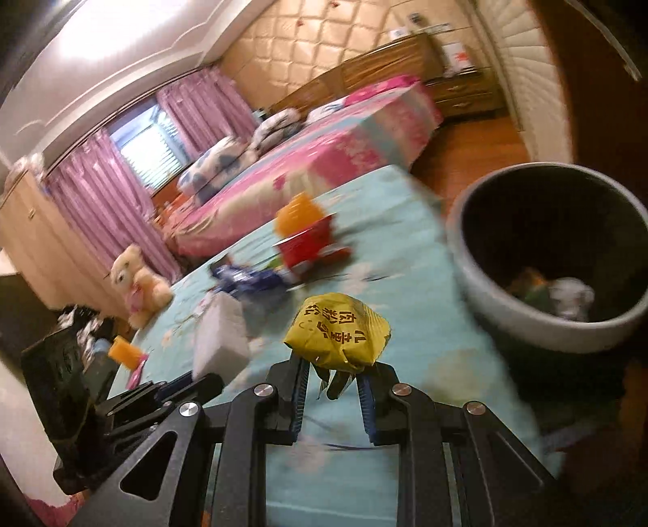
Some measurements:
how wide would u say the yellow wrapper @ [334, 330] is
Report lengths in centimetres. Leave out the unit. 3.6
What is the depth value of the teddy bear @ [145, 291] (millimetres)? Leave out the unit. 565
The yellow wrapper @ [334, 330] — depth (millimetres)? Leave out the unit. 95
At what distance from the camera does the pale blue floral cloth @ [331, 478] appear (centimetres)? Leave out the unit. 12.7
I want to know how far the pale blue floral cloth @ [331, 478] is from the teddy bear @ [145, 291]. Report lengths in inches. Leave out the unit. 26.9
